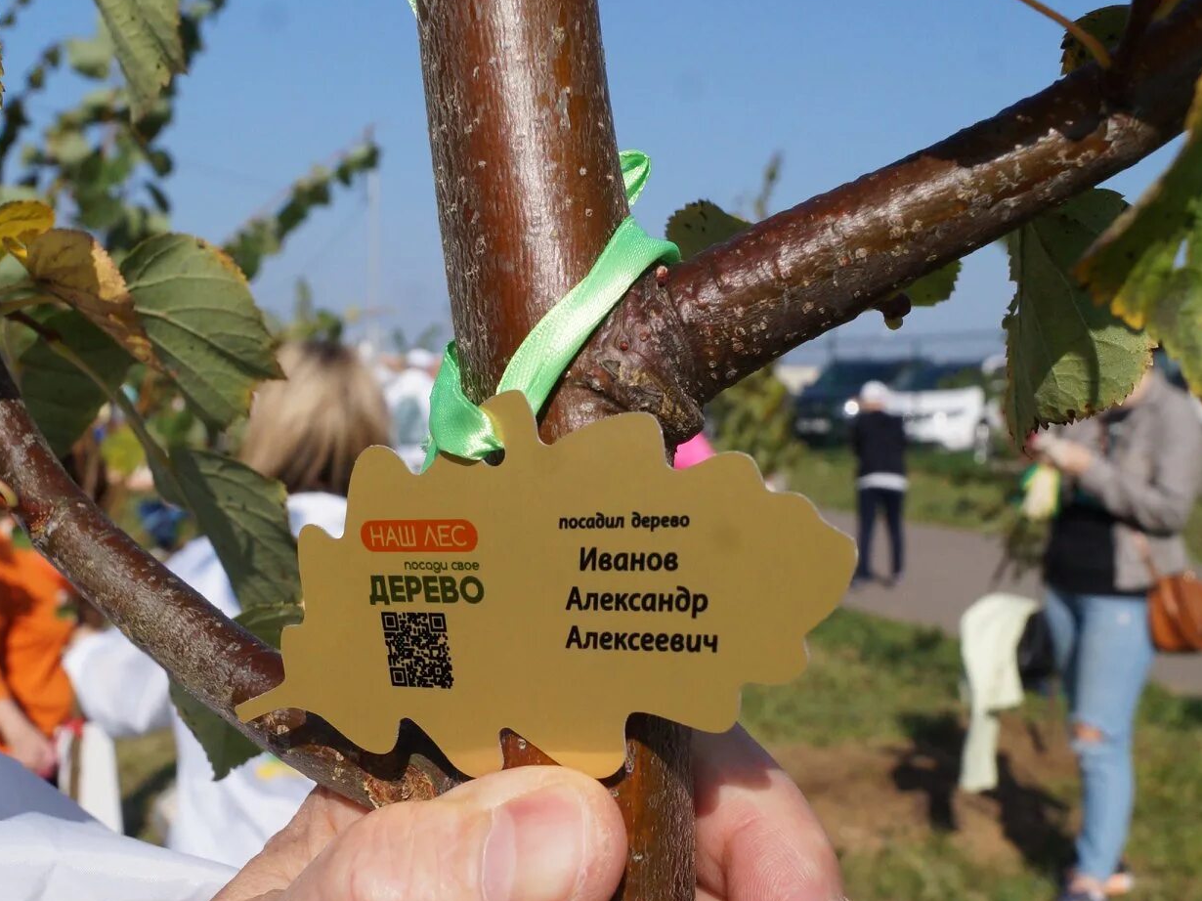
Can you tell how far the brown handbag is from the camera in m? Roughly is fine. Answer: 3.8 metres
